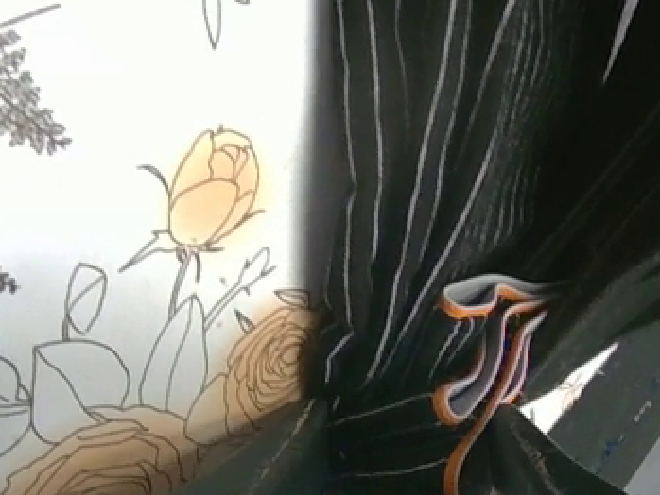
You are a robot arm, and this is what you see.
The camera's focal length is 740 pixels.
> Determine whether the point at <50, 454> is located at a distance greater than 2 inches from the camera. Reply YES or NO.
YES
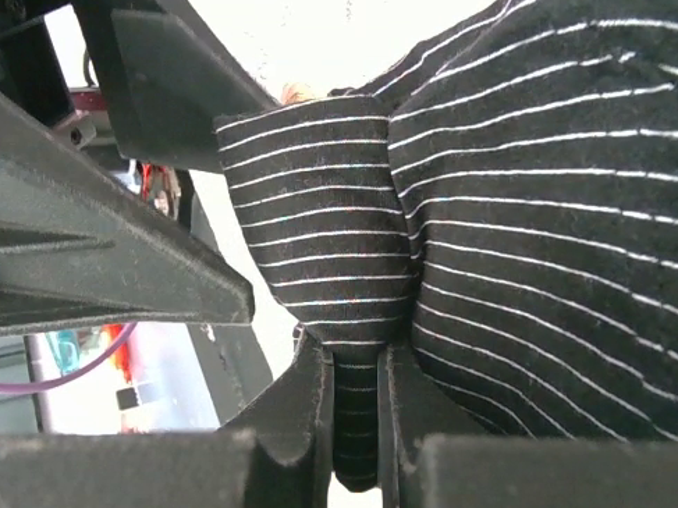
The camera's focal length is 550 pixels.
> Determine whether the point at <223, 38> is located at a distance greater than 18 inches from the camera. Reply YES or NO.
NO
